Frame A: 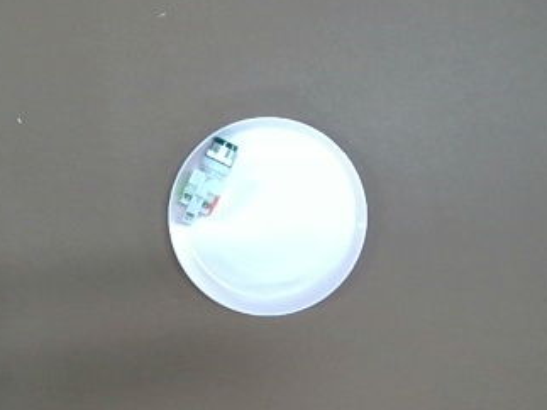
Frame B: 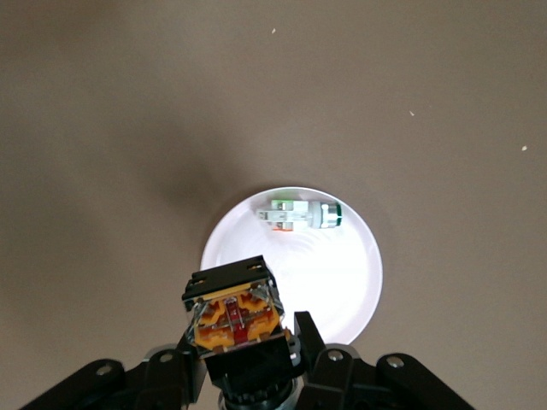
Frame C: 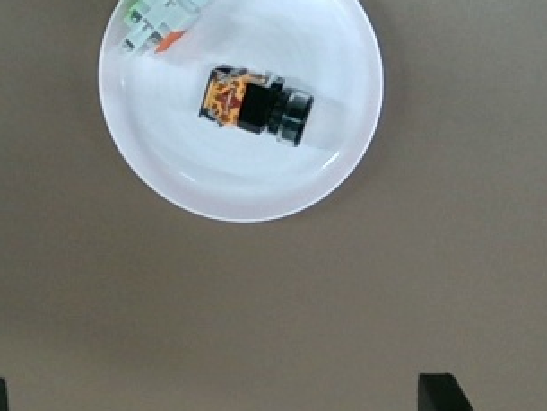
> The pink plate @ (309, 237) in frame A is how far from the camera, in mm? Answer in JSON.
{"estimate_mm": 622}
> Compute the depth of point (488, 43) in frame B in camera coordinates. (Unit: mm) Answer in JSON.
{"estimate_mm": 343}
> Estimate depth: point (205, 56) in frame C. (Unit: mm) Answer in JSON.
{"estimate_mm": 450}
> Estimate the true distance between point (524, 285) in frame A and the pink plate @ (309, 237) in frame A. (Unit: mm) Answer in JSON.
{"estimate_mm": 213}
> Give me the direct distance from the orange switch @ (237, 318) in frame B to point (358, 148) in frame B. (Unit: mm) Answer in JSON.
{"estimate_mm": 263}
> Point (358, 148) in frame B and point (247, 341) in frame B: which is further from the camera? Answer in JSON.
{"estimate": "point (358, 148) in frame B"}
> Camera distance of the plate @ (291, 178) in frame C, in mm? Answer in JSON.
{"estimate_mm": 464}
